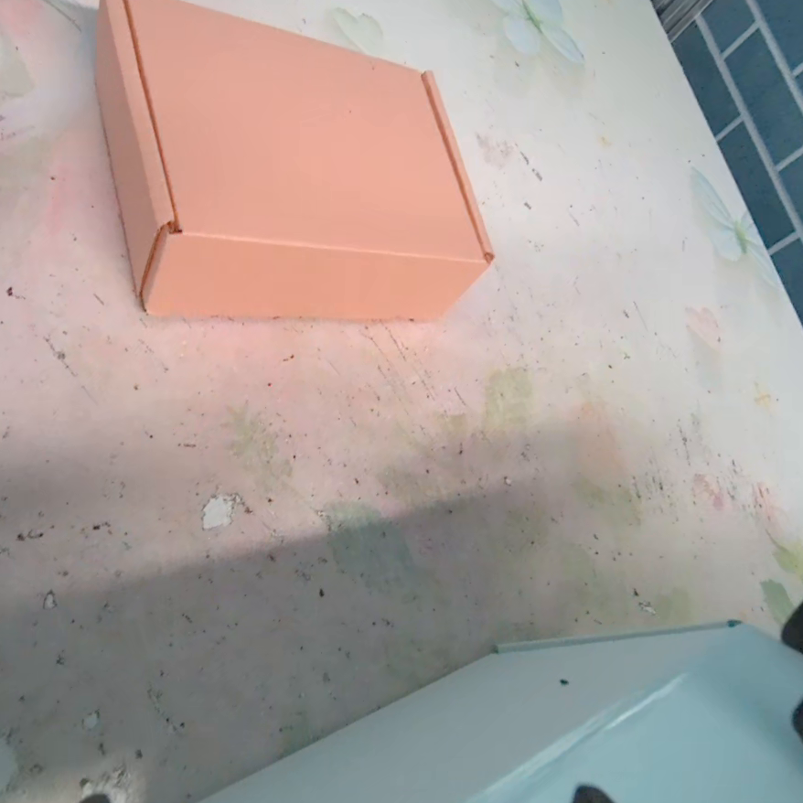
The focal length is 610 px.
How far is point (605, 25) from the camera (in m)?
0.533
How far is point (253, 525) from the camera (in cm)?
23.0
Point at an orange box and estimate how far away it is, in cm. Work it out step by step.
Position in the image: (296, 200)
Edge pixels: (290, 316), (297, 35)
Span in pixels = sqrt((297 - 290)**2 + (316 - 35)**2) = 281 px
Actual span ~ 11.3 cm
Distance from the camera = focal length * actual span / span in pixels = 610 * 11.3 / 281 = 24.5 cm
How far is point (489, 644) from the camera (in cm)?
26.4
